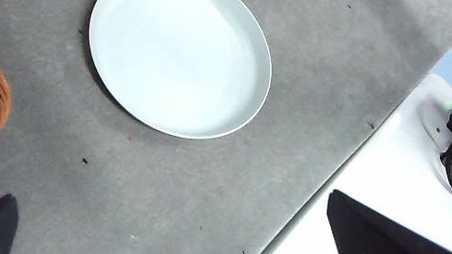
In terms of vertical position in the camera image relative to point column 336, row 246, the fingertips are further up.
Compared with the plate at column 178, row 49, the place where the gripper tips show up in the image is lower.
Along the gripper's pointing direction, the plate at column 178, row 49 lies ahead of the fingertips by 30.6 cm.
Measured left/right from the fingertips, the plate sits 0.3 cm to the right.
